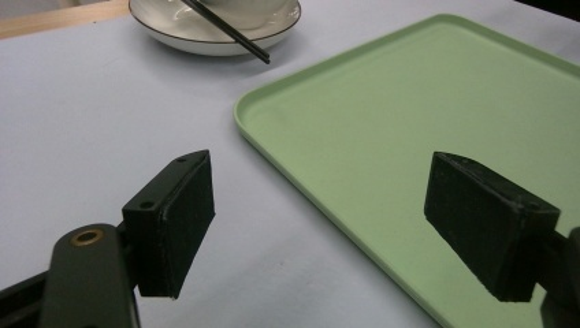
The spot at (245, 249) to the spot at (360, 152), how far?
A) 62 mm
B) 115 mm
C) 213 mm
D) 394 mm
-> B)
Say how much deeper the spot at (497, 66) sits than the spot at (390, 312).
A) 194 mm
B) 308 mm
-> A)
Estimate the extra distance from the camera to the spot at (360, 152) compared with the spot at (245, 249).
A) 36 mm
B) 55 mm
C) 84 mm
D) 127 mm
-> B)
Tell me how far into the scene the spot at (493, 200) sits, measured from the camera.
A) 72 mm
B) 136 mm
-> A)
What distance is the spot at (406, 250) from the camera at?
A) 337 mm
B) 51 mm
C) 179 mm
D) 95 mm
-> C)
